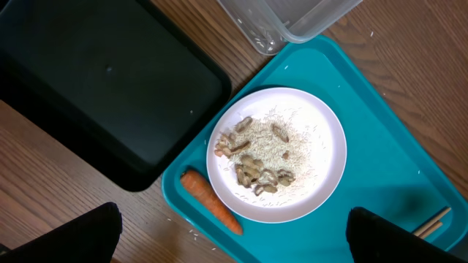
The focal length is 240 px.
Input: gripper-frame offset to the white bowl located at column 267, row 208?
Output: Move 4.7 centimetres to the right, 17.6 centimetres down and 18.6 centimetres forward.
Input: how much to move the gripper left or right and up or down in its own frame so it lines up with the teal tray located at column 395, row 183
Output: The alignment correction needed for the teal tray located at column 395, row 183 in the gripper's own frame is 24.4 centimetres to the right and 15.4 centimetres down.
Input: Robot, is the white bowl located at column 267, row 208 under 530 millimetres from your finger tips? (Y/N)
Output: Y.
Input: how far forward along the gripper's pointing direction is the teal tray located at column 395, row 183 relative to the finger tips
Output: 21.5 centimetres forward.
